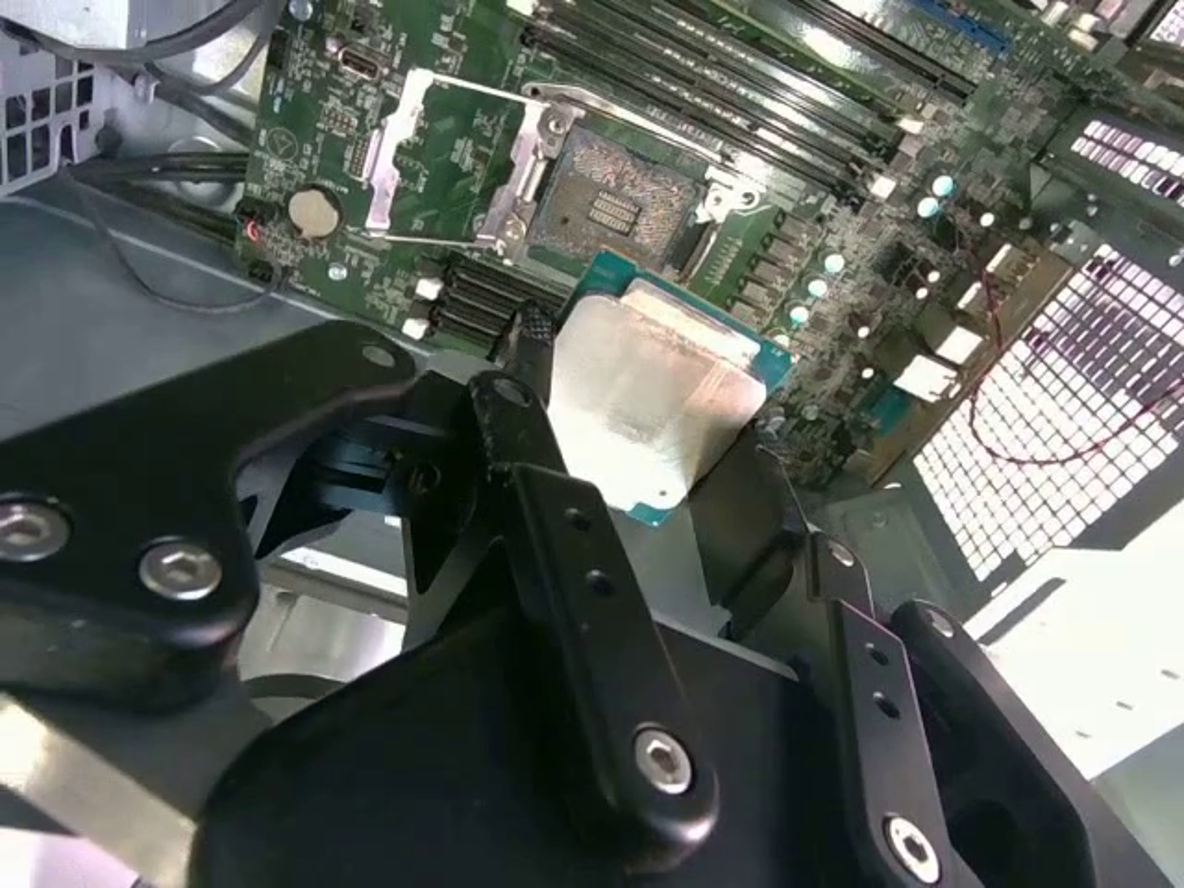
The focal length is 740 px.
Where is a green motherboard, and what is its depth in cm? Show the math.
Location: (811, 161)
Endpoints: (239, 243), (1040, 243)
Apparent size = 1040 - 239 = 801 px
Physical size ≈ 33.3 cm
Distance from the camera = focal length * physical size / apparent size = 740 * 33.3 / 801 = 30.8 cm
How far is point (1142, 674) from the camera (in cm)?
49.4
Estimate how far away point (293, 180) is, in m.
0.298
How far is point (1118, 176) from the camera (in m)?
0.240
